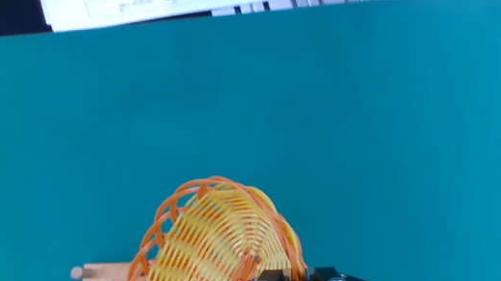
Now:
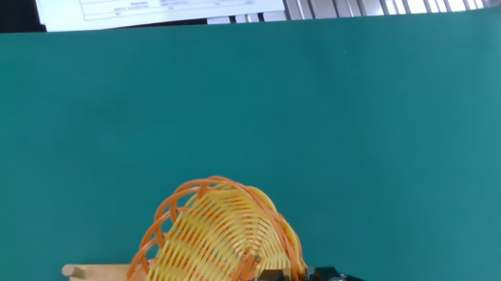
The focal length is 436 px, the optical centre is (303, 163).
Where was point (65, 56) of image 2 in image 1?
[70, 55]
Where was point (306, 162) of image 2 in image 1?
[315, 154]
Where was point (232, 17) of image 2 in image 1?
[237, 8]
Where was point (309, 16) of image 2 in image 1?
[317, 2]
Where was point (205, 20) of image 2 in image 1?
[210, 12]
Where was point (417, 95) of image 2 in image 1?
[430, 80]
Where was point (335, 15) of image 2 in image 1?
[343, 0]
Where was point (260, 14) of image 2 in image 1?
[266, 2]
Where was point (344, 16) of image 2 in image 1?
[353, 0]
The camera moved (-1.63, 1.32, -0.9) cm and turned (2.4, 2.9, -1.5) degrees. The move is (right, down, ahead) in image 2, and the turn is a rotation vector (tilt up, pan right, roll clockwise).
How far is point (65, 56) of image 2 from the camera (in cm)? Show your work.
In image 1: (70, 55)
Lens distortion: small
With the camera's turn undone = (70, 55) rotated by (-2.4, -2.9, 1.5) degrees = (46, 65)
Disparity in x = 46 − 65 = -19 px
Pixels from centre = 46 − 303 = -257 px
Depth = (focal length × move right − pixels from centre × move ahead) / disparity = (436 × (-1.63) − (-257) × (-0.9)) / (-19) = (-710.68 − 231.3) / (-19) = -941.98 / (-19) = 49.6 cm
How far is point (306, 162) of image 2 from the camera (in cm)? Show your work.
In image 1: (315, 154)
Lens distortion: small
With the camera's turn undone = (315, 154) rotated by (-2.4, -2.9, 1.5) degrees = (293, 172)
Disparity in x = 293 − 306 = -13 px
Pixels from centre = 293 − 303 = -10 px
Depth = (focal length × move right − pixels from centre × move ahead) / disparity = (436 × (-1.63) − (-10) × (-0.9)) / (-13) = (-710.68 − 9) / (-13) = -719.68 / (-13) = 55.4 cm
